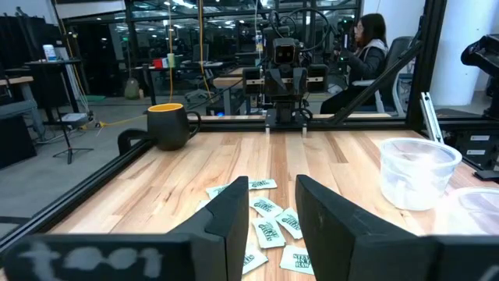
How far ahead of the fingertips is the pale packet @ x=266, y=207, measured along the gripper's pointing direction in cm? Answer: 24.8 cm.
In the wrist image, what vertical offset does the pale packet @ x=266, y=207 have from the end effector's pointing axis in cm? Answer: Down: 17.9 cm.
